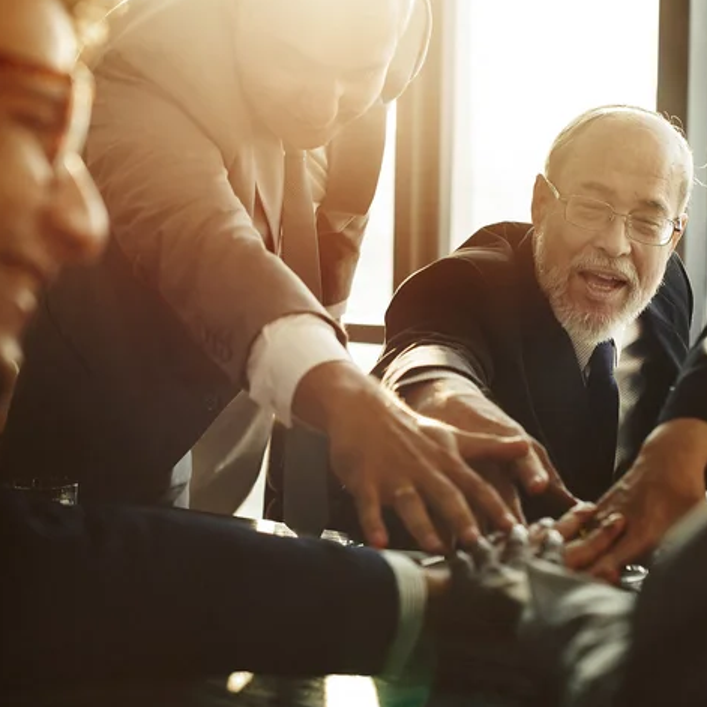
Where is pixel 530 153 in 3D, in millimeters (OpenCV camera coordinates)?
(309, -348, 2002)

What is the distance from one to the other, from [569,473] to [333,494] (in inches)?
9.8

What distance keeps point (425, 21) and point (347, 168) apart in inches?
7.2

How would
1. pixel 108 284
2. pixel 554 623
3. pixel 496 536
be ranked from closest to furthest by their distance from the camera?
pixel 554 623
pixel 496 536
pixel 108 284

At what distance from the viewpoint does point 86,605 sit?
59cm

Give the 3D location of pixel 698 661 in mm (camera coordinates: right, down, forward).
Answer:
(110, 98, 367)

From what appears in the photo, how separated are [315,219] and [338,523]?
0.33 meters

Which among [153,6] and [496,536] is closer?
[496,536]

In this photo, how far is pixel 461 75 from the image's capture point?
218 centimetres

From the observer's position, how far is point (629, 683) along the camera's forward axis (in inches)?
15.8

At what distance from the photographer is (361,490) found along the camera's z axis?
70cm

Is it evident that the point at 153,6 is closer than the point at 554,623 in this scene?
No

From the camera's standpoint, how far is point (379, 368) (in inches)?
44.5

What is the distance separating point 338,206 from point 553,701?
0.79 meters

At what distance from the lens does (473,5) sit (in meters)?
2.16

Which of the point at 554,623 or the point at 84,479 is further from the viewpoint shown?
the point at 84,479

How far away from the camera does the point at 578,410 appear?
3.92 feet

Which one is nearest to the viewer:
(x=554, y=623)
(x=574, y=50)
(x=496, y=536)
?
(x=554, y=623)

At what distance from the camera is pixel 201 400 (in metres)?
1.07

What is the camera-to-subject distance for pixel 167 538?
0.64 meters

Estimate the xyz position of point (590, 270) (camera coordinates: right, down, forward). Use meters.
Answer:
(0.26, -0.09, 1.26)

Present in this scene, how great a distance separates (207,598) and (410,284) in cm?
63

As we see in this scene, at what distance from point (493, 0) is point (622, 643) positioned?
1.86m
